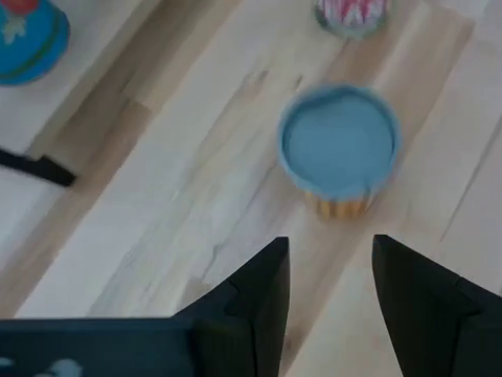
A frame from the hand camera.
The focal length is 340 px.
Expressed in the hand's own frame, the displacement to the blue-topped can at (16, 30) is seventeen centimetres left, eight centimetres up and eleven centimetres forward.
